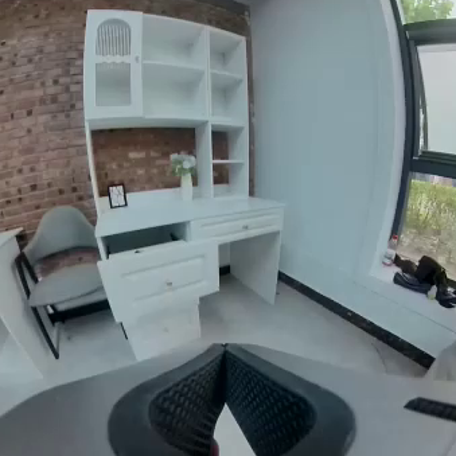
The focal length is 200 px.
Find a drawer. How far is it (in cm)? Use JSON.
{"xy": [166, 276], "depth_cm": 61.9}
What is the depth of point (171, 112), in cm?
117.7
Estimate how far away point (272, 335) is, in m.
1.15
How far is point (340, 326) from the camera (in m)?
1.15
